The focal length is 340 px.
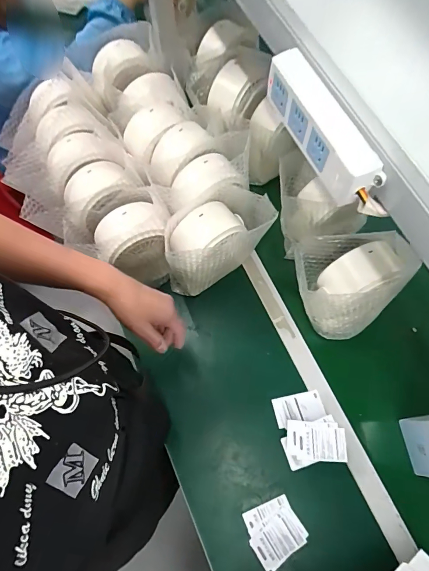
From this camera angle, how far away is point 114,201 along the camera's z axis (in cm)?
62.8

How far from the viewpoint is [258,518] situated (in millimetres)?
576

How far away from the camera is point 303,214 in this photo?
2.228 ft

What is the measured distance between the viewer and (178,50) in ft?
2.638

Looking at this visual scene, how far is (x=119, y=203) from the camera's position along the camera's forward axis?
62.4 centimetres

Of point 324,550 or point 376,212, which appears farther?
point 324,550

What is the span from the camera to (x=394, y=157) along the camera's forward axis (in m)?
0.310

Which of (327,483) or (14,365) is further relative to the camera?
(327,483)

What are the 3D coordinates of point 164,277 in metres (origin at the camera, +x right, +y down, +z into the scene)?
(-0.111, -0.014, 0.747)

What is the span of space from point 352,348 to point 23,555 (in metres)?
0.746

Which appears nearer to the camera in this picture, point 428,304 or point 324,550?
point 324,550

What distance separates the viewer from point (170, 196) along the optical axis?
0.632 meters

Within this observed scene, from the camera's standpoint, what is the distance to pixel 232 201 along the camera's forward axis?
2.106 feet

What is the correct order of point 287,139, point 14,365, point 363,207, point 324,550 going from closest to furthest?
1. point 14,365
2. point 363,207
3. point 324,550
4. point 287,139

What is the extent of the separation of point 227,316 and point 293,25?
48.8cm

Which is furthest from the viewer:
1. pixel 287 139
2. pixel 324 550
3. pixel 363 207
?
pixel 287 139

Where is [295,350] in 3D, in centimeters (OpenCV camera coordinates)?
(16.3, 13.4, 68.9)

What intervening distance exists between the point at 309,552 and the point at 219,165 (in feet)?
2.278

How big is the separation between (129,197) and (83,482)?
478 mm

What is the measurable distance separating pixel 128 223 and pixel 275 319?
352 mm

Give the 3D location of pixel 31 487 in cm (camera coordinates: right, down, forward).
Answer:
(-12.5, 13.8, 22.0)

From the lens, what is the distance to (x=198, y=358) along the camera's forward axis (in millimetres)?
695

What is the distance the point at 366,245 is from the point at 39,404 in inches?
21.26
